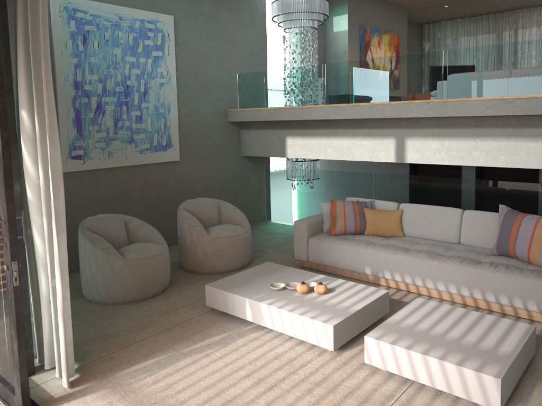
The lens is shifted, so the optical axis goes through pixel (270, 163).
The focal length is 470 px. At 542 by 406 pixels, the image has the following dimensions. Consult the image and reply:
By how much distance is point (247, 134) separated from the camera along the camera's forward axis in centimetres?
766

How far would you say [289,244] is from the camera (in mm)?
6701

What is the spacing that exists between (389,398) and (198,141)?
4.86m

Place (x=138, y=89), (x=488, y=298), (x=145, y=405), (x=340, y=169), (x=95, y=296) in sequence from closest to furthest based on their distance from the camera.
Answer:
(x=145, y=405), (x=488, y=298), (x=95, y=296), (x=138, y=89), (x=340, y=169)

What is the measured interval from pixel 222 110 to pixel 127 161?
6.17 ft

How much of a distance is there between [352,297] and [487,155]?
96.9 inches

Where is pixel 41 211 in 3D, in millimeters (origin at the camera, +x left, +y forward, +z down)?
(1607, 3269, 332)

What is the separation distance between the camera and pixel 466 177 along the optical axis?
7067 mm

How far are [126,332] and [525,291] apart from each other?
3438 mm

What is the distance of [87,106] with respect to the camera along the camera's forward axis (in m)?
5.69

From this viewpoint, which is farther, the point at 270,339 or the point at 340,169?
the point at 340,169

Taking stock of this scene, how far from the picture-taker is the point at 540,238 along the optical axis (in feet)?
13.9

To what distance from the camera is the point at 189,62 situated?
6.88 meters

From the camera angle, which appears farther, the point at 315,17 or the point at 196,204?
the point at 315,17

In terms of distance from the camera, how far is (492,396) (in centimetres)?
277

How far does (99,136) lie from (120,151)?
36cm

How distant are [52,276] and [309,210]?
4869 mm

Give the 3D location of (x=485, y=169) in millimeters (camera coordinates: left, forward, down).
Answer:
(-3212, 7001, 85)

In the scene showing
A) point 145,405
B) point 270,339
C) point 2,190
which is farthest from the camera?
point 270,339

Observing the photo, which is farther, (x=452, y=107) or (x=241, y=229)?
(x=241, y=229)

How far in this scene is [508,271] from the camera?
413 cm

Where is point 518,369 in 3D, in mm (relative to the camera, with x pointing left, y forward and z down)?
(-1619, 3053, 1346)

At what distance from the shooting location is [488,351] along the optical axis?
10.0 feet
